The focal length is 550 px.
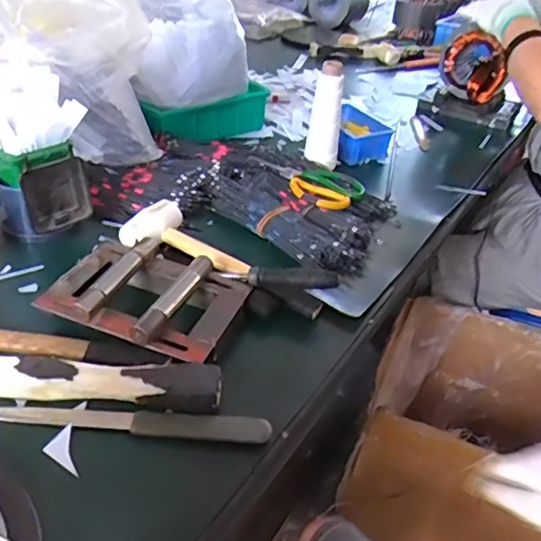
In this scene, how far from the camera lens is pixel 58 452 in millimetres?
463

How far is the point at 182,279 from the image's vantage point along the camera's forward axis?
600 mm

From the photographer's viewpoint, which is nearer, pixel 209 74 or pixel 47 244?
pixel 47 244

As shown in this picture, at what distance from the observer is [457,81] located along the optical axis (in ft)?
3.882

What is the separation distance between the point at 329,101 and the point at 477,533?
2.575 ft

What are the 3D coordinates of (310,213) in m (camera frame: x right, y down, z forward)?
(0.055, -0.078, 0.762)

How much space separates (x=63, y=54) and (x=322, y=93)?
1.265 ft

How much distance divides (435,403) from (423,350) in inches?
6.12

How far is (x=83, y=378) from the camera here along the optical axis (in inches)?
19.51

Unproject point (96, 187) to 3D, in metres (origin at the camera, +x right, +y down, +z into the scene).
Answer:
(-0.247, -0.118, 0.781)

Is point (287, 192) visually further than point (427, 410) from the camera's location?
No

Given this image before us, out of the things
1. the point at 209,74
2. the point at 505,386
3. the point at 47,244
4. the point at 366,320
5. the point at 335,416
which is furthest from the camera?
the point at 335,416

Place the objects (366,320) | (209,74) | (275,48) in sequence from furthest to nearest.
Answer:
(275,48), (209,74), (366,320)

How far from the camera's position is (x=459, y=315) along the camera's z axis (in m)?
1.148

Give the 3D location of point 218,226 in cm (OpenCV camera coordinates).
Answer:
(-7.3, -6.1, 76.8)

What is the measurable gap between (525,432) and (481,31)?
0.884 meters

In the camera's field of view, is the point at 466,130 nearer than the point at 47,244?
No

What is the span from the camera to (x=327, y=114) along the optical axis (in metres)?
0.889

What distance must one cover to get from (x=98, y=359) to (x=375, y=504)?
2.350 ft

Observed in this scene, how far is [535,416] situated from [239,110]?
93.0 cm

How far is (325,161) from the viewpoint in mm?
920

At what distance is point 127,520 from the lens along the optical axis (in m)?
0.443

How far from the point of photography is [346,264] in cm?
70.0
